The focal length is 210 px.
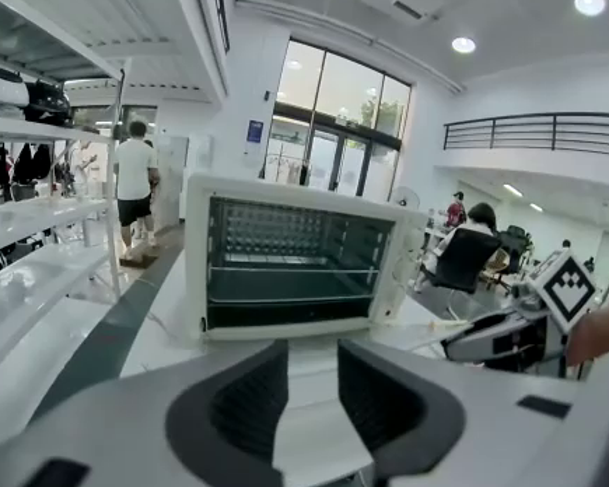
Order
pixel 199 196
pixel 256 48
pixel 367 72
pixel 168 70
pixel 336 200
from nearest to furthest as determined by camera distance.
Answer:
pixel 199 196 < pixel 336 200 < pixel 168 70 < pixel 256 48 < pixel 367 72

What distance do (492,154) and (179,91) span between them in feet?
22.134

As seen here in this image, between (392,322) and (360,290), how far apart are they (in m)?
0.128

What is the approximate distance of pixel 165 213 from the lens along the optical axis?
140.49 inches

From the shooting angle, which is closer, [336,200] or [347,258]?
[336,200]

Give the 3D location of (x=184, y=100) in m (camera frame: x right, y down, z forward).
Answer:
(-2.380, -2.784, 3.329)

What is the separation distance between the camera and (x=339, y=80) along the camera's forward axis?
407.0 centimetres

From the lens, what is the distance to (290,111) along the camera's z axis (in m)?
4.072

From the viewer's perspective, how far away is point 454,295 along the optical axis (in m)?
2.419

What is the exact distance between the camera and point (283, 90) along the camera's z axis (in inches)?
153.38

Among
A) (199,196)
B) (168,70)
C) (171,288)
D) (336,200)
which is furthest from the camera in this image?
(168,70)

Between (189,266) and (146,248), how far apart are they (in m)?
2.998

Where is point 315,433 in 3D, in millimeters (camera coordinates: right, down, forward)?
(11, 221, 197)

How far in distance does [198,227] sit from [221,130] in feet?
14.393

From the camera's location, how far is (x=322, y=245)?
1.946 ft

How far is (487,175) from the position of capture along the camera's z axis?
13.549ft

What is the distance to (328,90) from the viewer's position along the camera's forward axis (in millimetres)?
4096

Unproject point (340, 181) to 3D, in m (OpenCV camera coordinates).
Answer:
(0.870, -1.503, 4.894)

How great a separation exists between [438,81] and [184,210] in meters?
6.865

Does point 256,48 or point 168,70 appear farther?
point 256,48

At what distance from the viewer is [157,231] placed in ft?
10.882

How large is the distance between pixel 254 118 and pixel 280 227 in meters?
4.242

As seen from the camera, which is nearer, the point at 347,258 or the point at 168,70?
the point at 347,258
